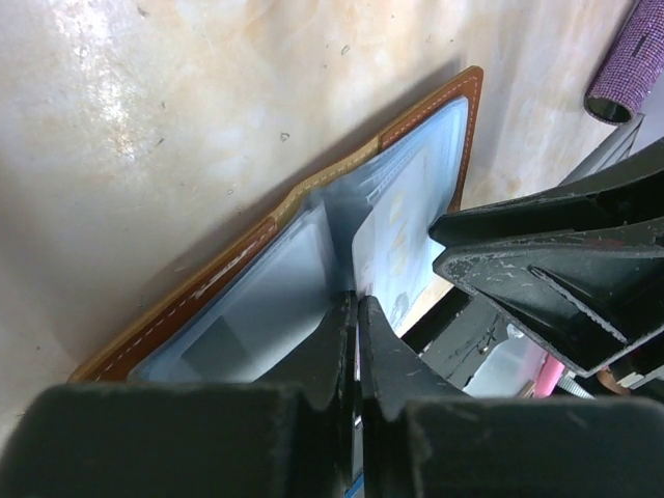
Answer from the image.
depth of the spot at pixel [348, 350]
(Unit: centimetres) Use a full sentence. In this image, the depth of the spot at pixel [348, 350] is roughly 9.9 centimeters.
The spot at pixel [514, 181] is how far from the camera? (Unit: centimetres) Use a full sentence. The spot at pixel [514, 181] has a depth from the camera of 27.5 centimeters.
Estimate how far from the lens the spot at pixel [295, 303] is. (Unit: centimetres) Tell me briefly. The spot at pixel [295, 303] sits 13.3 centimeters from the camera.
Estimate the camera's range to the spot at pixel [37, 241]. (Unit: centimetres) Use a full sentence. The picture puts the spot at pixel [37, 241] at a depth of 8.2 centimeters.
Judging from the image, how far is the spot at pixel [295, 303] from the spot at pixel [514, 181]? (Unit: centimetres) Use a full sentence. Going straight from the spot at pixel [295, 303] to the spot at pixel [514, 181] covers 19.8 centimeters.
